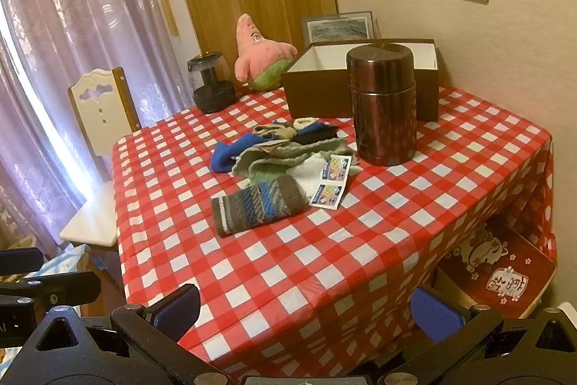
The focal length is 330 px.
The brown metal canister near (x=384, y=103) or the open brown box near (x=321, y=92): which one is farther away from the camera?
open brown box
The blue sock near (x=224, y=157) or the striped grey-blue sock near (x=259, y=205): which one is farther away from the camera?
blue sock
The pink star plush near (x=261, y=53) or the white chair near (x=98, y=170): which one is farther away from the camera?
white chair
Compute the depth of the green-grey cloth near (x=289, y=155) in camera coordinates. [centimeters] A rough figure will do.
54
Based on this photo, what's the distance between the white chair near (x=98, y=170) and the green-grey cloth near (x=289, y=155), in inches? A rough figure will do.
53
